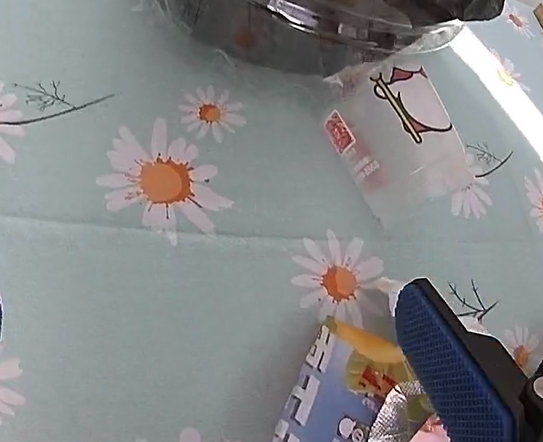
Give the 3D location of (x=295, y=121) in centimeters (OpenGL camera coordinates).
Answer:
(1.5, 5.8, -28.9)

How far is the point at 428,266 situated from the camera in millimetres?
281

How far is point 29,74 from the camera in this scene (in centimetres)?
23.5

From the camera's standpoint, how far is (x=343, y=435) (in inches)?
7.11

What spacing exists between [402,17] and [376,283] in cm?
13.8

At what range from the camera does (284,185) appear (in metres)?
0.268

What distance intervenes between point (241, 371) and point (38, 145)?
0.146 m

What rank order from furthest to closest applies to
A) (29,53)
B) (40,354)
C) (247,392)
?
(29,53) > (247,392) > (40,354)

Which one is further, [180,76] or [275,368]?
[180,76]

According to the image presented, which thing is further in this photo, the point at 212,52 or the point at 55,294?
the point at 212,52

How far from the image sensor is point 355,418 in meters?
0.188

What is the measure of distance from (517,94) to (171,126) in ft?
1.069

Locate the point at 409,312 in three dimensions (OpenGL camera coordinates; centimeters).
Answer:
(3.3, -2.2, -11.2)

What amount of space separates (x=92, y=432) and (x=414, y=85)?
222mm

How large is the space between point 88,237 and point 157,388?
0.075m

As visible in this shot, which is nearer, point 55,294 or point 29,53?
point 55,294

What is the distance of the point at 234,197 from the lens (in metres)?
0.252

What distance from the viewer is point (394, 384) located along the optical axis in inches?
8.26

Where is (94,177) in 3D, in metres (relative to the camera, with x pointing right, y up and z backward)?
(-0.086, 0.020, -0.227)

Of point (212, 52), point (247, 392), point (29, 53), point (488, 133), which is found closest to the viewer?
point (247, 392)

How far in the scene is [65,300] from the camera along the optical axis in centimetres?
19.9

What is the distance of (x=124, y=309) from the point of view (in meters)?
0.208
